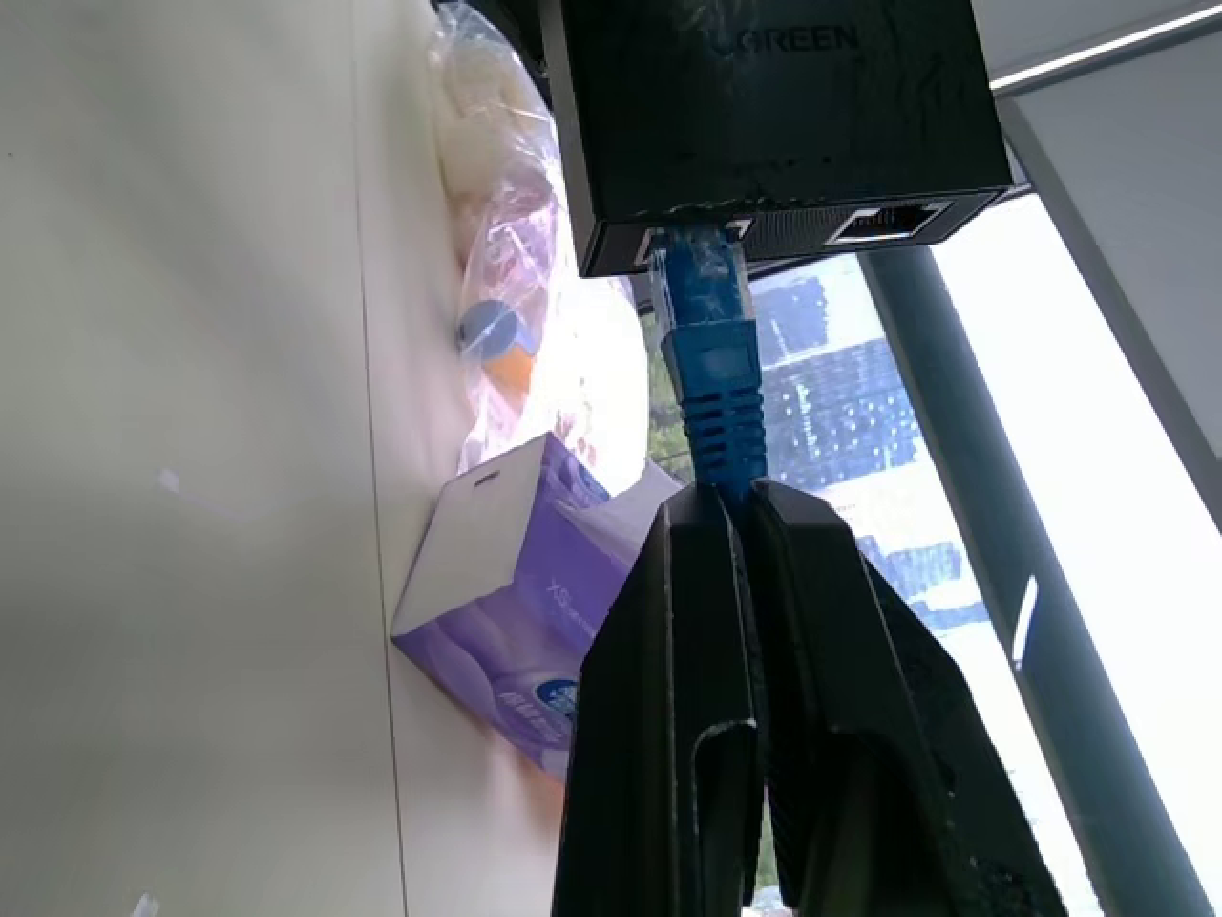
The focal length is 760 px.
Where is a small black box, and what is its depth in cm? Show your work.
Position in the image: (825, 125)
Edge pixels: (560, 139), (992, 97)
Apparent size = sqrt((992 - 560)**2 + (139 - 97)**2) = 434 px
Actual size ~ 5.3 cm
Depth = focal length * actual size / apparent size = 760 * 5.3 / 434 = 9.3 cm
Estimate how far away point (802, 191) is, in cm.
9.0
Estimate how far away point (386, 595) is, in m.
0.236
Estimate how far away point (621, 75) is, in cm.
9.0
